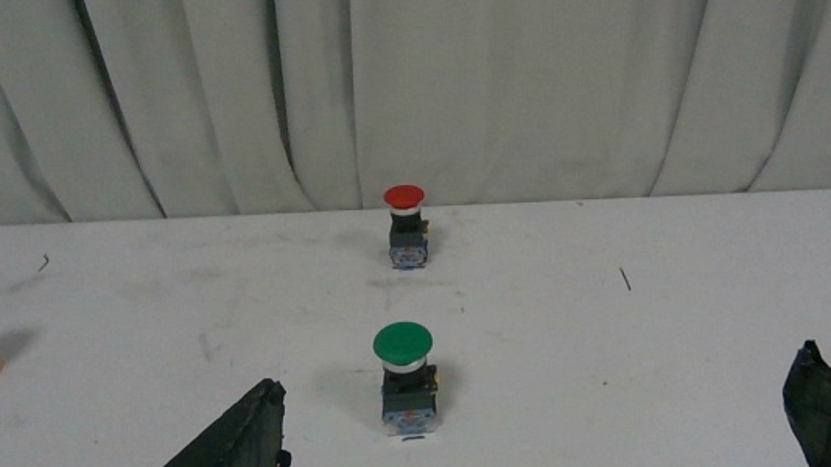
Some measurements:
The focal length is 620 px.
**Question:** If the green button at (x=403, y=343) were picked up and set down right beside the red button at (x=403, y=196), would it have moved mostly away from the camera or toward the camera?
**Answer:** away from the camera

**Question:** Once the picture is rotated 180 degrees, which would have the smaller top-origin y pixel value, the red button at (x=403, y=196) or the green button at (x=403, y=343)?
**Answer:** the green button

